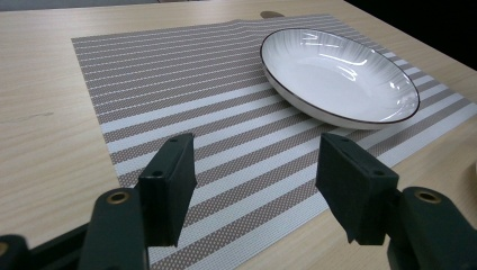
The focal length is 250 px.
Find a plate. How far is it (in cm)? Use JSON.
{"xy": [332, 75], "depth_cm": 32.3}
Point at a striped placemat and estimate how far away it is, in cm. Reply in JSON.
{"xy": [176, 81], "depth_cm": 26.5}
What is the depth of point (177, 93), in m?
0.252
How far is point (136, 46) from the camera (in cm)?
29.9
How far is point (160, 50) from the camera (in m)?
0.302
